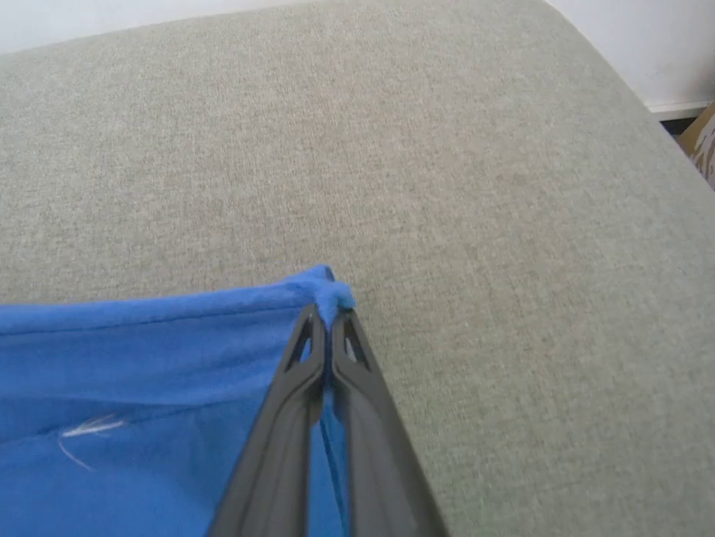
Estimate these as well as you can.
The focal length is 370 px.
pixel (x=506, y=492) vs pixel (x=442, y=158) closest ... Pixel (x=506, y=492)
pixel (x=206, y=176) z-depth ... 0.19 m
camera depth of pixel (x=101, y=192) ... 0.19 m
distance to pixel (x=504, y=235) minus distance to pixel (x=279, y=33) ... -0.08 m
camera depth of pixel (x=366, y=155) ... 0.21 m
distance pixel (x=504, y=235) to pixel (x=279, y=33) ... 0.23 m
